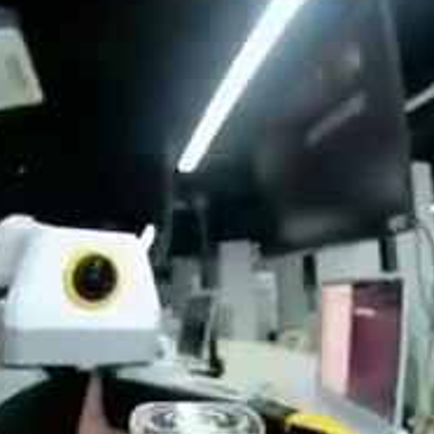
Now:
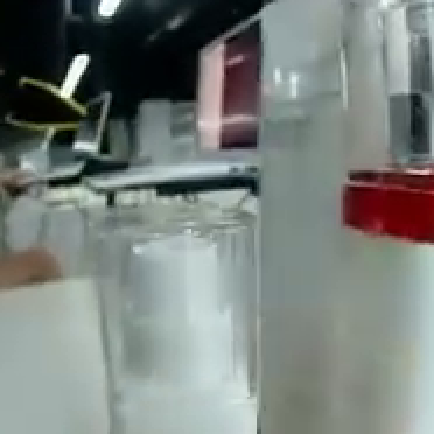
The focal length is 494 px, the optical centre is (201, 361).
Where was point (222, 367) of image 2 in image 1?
moved
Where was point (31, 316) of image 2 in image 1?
out of view
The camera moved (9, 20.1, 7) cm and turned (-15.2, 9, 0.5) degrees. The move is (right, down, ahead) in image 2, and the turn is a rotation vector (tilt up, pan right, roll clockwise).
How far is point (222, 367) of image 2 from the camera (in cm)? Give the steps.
Match in image 1: it moved, so can't triangulate
Depth ≈ 8.2 cm
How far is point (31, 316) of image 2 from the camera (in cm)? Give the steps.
Match in image 1: out of view, so can't triangulate
Depth ≈ 47.1 cm
